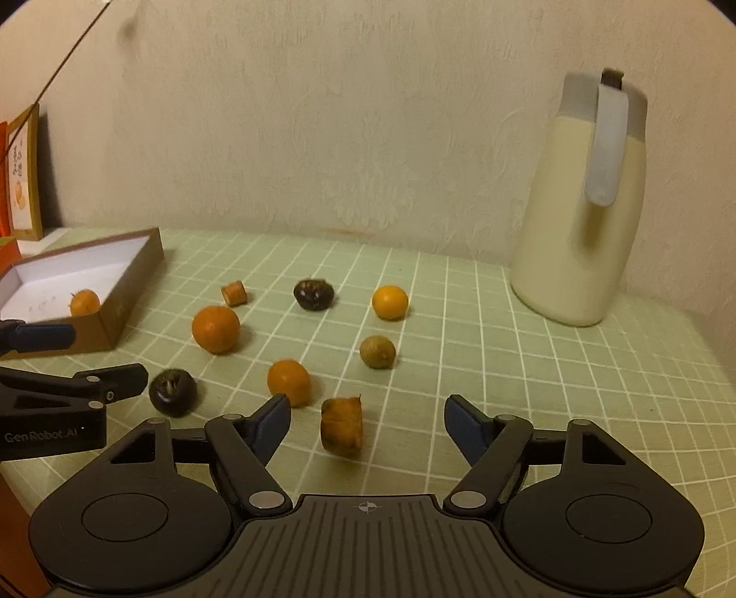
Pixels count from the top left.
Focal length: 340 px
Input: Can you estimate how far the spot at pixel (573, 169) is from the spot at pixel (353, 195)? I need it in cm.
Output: 29.2
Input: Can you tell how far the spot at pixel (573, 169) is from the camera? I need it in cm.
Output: 26.0
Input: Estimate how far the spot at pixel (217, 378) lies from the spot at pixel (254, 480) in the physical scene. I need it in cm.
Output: 22.1
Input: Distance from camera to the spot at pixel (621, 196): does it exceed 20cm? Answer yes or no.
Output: Yes
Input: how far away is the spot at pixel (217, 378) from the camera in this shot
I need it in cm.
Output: 26.0
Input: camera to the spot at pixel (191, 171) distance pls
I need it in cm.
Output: 47.9
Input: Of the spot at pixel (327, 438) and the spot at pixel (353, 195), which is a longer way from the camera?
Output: spot at pixel (353, 195)
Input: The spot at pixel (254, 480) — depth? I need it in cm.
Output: 6.3
